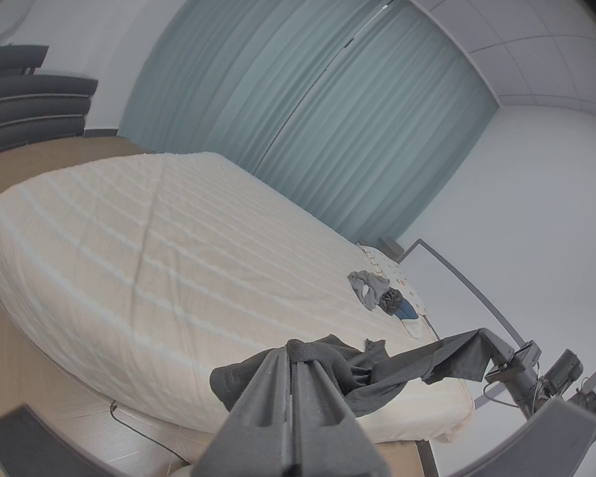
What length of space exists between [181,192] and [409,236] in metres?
2.110

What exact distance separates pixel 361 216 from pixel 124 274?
6.468 feet

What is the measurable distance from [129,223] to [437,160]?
2.425 metres

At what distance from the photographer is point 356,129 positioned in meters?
1.577

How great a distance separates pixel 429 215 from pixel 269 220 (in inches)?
71.06

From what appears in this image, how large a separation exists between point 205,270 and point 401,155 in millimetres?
1986

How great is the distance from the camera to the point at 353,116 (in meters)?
1.529

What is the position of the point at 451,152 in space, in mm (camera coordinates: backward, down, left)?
(-1655, -949, -1651)

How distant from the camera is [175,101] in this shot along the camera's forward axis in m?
1.397

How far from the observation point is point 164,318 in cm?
25.5

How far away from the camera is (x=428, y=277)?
142.4 centimetres

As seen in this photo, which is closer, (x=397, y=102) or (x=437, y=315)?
(x=437, y=315)

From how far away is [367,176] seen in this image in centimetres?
176.5

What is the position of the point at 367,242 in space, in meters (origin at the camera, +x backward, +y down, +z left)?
(-2.086, 0.039, -0.785)

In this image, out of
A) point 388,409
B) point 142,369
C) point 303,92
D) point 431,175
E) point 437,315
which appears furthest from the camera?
point 431,175

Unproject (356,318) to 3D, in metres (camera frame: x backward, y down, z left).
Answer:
(-0.654, 0.294, -0.220)

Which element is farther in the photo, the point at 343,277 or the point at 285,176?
the point at 285,176

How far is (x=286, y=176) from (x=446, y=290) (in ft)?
5.442

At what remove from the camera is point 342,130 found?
62.21 inches

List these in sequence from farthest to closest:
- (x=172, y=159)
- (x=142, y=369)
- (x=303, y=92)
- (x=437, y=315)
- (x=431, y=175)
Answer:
(x=431, y=175) > (x=303, y=92) > (x=437, y=315) > (x=172, y=159) > (x=142, y=369)

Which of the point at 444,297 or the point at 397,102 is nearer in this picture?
the point at 444,297

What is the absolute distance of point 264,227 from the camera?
0.786 metres

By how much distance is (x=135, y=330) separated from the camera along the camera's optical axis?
0.681 ft
